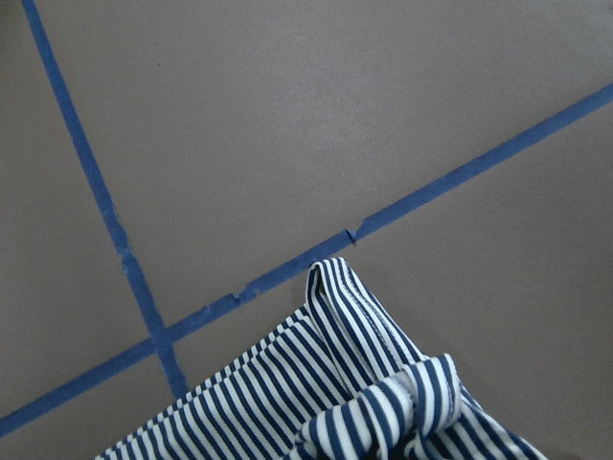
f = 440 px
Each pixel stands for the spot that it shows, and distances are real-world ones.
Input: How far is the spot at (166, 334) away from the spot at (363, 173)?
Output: 0.154 m
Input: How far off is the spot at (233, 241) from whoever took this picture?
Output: 0.275 m
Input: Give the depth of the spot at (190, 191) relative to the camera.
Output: 0.290 m
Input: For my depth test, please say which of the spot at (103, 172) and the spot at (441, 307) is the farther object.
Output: the spot at (103, 172)
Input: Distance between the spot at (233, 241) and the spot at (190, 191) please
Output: 0.048 m
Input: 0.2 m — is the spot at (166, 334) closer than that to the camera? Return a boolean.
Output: false
